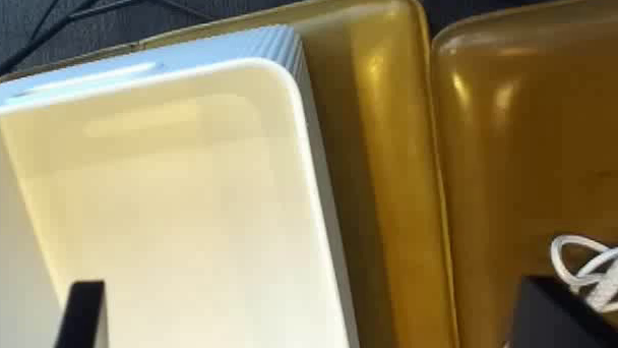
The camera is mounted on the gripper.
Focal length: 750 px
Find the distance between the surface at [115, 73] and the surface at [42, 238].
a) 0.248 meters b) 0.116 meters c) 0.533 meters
a) 0.248 meters

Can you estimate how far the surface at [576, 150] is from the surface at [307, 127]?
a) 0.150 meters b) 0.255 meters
b) 0.255 meters

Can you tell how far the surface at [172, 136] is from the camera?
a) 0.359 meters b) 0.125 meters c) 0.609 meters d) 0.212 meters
c) 0.609 meters

